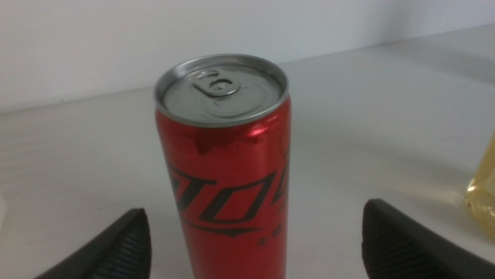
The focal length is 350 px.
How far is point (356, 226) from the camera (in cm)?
26.5
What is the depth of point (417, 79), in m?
0.442
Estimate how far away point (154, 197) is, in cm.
30.0
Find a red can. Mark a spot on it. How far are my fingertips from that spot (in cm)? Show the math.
Where the fingertips would meet: at (262, 225), depth ≈ 11.9 cm
Red can: at (224, 162), depth ≈ 12.9 cm
Ahead = object depth - fingertip depth = 12.9 - 11.9 = 1.0 cm
Right of the fingertips ≈ -1.4 cm
Down from the fingertips ≈ -2.1 cm
Total distance = sqrt(ahead^2 + right^2 + down^2) = sqrt(1.0^2 + (-1.4)^2 + (-2.1)^2) = 2.7 cm
